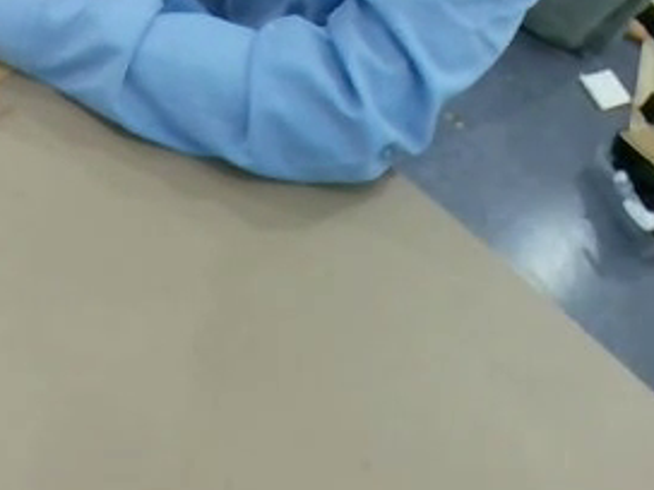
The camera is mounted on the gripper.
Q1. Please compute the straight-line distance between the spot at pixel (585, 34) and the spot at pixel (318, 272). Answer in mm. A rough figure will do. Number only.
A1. 1869

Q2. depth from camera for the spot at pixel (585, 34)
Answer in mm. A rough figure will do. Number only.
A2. 2230

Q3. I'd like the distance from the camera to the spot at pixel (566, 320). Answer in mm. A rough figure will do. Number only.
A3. 637

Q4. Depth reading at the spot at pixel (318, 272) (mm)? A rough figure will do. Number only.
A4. 596

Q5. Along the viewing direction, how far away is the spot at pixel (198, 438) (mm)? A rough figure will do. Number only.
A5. 508

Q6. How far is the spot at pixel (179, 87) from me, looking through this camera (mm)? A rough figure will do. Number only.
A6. 583

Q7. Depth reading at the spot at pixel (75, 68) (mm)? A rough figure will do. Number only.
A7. 588

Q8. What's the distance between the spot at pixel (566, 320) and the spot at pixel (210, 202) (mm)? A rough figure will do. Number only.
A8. 275

